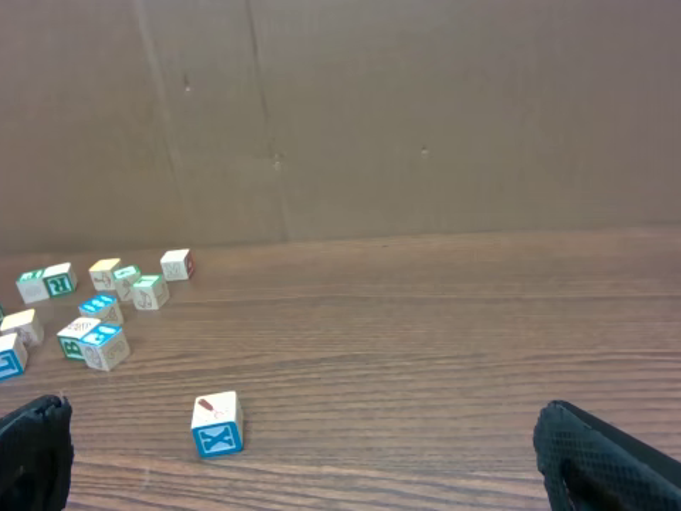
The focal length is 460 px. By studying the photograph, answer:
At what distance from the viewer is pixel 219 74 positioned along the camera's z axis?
56.3cm

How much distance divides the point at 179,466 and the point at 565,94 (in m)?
0.542

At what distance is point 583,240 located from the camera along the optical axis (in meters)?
0.560

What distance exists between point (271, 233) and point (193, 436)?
1.232ft

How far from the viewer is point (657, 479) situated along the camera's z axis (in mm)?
69

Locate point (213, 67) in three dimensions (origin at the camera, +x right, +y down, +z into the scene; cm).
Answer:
(-15.8, -23.3, 56.1)

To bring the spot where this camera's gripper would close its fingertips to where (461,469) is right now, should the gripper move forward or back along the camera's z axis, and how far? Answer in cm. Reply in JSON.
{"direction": "forward", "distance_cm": 20.0}

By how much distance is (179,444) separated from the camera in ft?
1.094

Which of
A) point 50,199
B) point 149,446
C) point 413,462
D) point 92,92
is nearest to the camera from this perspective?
point 413,462

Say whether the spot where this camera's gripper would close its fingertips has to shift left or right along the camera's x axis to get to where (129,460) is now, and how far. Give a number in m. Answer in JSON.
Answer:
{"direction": "left", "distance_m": 0.147}

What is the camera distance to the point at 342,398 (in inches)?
14.25

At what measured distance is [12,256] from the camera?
726 millimetres

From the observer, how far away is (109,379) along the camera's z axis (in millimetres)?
410

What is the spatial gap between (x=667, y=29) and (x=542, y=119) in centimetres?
14.2

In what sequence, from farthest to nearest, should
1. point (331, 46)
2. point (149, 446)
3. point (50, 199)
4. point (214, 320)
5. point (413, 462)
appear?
point (50, 199)
point (331, 46)
point (214, 320)
point (149, 446)
point (413, 462)

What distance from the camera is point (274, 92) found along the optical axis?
567mm

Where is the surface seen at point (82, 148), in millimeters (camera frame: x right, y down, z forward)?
(-368, -153, 636)

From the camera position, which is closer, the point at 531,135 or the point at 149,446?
the point at 149,446

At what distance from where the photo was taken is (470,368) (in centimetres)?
37.9

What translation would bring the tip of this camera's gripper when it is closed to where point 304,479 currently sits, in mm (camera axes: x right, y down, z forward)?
(-19, 111, 203)

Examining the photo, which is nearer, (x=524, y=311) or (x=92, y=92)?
(x=524, y=311)

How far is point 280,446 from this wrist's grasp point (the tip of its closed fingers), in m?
0.253

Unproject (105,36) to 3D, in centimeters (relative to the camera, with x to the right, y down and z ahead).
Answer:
(-29.6, -27.7, 56.1)

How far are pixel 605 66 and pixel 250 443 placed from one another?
1.740ft

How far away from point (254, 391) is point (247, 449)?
0.198 feet

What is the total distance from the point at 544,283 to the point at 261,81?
399 millimetres
